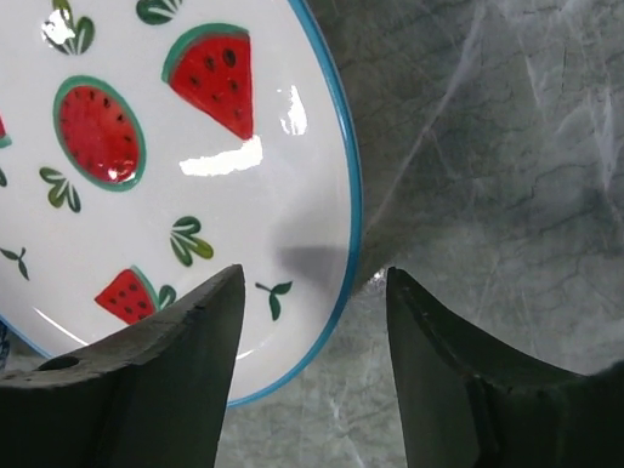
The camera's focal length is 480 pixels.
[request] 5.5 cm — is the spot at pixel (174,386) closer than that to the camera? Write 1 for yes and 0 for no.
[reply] 0
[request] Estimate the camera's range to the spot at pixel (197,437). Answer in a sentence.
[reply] The camera sees the spot at pixel (197,437) at a depth of 10.0 cm.
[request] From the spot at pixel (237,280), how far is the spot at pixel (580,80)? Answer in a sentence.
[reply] Measured in 3D, the distance from the spot at pixel (237,280) to the spot at pixel (580,80) is 12.2 cm.
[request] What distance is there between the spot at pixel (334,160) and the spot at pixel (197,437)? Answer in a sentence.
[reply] The distance from the spot at pixel (334,160) to the spot at pixel (197,437) is 7.8 cm.
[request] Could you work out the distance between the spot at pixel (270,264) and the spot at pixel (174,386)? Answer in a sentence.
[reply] A string stretched from the spot at pixel (270,264) to the spot at pixel (174,386) would measure 8.0 cm.
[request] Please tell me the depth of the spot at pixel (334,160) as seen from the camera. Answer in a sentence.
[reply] The range from the camera to the spot at pixel (334,160) is 13.6 cm.
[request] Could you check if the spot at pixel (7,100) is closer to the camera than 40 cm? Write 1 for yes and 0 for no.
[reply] 1
